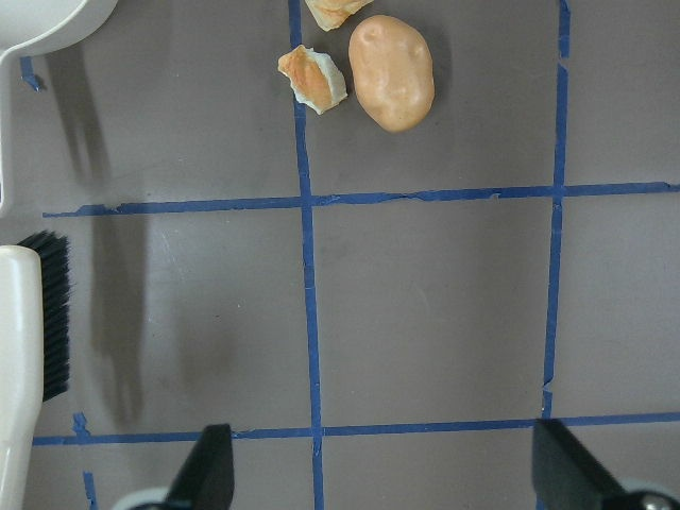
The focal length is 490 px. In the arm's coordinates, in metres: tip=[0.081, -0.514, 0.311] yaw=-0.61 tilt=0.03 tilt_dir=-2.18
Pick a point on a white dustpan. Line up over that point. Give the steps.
White dustpan: pixel (77, 16)
Spot straight below the gripper: (355, 268)
Error right in the picture: about -0.214 m
Error up in the picture: about 0.215 m
Picture right, in the arm's axes = (cos(yaw), sin(yaw)) = (cos(-0.61), sin(-0.61)) = (0.820, -0.573)
Picture up, in the arm's axes = (-sin(yaw), cos(yaw)) = (0.573, 0.820)
Move = error right * picture right + error up * picture up = -0.214 * (0.820, -0.573) + 0.215 * (0.573, 0.820) = (-0.052, 0.299) m
Target = tip + move = (0.081, -0.514) + (-0.052, 0.299) = (0.029, -0.215) m
Length of the move = sqrt((-0.052)^2 + 0.299^2) = 0.303 m
Already lined up (within 0.02 m)? 0.303 >= 0.02, so no
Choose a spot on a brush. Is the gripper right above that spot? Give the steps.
Brush: pixel (34, 266)
Spot straight below the gripper: (355, 268)
Error right in the picture: about -0.262 m
Error up in the picture: about 0.021 m
Picture right, in the arm's axes = (cos(yaw), sin(yaw)) = (cos(-0.61), sin(-0.61)) = (0.820, -0.573)
Picture up, in the arm's axes = (-sin(yaw), cos(yaw)) = (0.573, 0.820)
Move = error right * picture right + error up * picture up = -0.262 * (0.820, -0.573) + 0.021 * (0.573, 0.820) = (-0.203, 0.167) m
Target = tip + move = (0.081, -0.514) + (-0.203, 0.167) = (-0.122, -0.347) m
Length of the move = sqrt((-0.203)^2 + 0.167^2) = 0.263 m
Lined up (within 0.02 m)? 0.263 >= 0.02, so no
